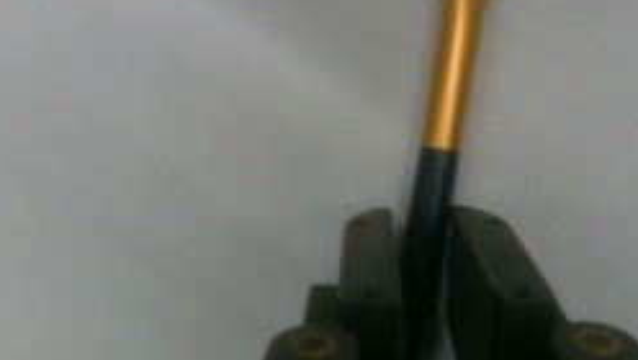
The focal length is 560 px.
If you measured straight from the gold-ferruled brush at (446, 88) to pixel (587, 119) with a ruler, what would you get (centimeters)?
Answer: 2.8cm.
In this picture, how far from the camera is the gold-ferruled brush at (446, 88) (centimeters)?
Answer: 10.7cm.
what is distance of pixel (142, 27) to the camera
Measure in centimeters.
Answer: 12.3cm.
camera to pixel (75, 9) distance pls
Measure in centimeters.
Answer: 12.6cm.
